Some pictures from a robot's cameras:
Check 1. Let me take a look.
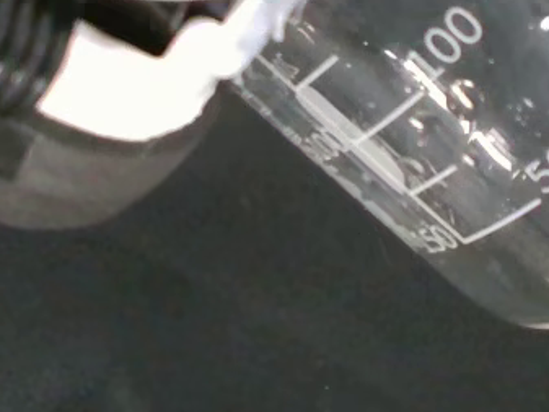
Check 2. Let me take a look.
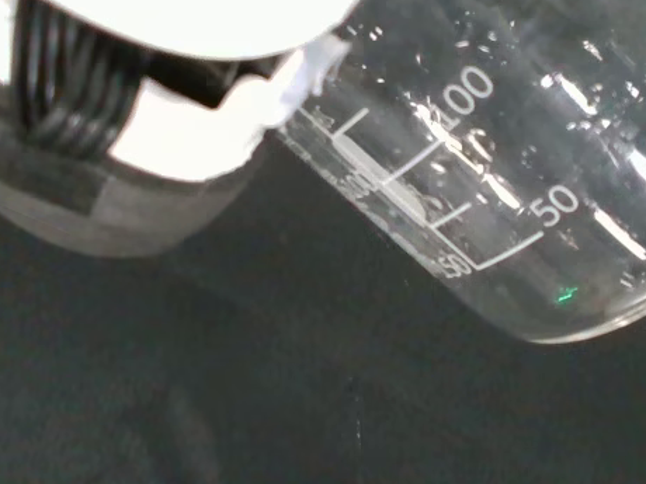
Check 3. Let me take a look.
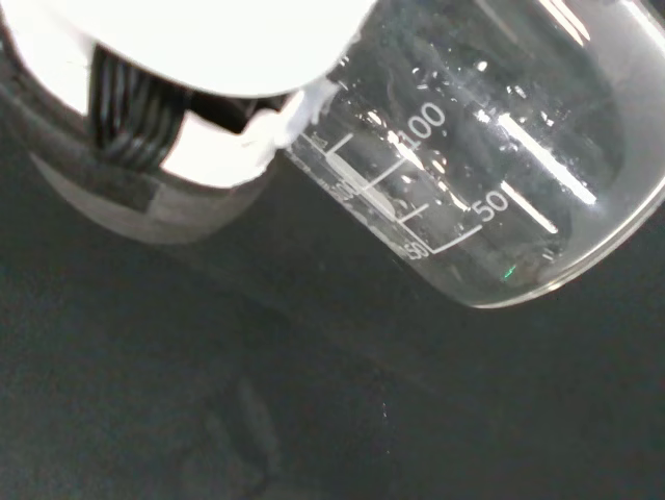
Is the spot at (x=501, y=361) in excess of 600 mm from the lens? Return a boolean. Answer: False
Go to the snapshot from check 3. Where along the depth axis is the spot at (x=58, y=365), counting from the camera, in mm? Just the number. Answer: 256
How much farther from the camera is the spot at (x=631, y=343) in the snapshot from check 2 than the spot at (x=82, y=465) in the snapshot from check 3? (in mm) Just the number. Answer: 77
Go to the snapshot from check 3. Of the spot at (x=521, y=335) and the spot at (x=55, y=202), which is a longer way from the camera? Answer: spot at (x=521, y=335)
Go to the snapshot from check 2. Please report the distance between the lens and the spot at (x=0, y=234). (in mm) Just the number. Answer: 260
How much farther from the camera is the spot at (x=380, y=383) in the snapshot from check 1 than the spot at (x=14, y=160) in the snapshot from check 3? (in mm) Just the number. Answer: 41
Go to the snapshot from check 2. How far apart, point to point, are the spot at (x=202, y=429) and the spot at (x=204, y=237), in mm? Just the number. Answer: 62
